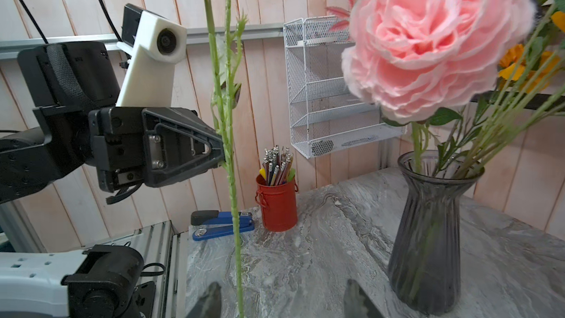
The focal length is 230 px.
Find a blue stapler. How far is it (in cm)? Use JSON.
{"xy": [213, 222], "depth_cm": 56.4}
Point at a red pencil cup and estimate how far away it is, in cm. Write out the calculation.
Position in the image: (276, 197)
Edges: (276, 185), (276, 231)
Size in the image = 231 - 185 = 46 px
Physical size ≈ 11.3 cm
Distance from the camera = focal length × physical size / size in the image = 230 × 11.3 / 46 = 56.5 cm
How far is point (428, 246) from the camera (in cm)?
32.3
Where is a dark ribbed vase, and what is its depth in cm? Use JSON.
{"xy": [422, 270], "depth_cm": 33.3}
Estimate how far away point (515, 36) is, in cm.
9.3
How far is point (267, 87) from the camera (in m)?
0.658
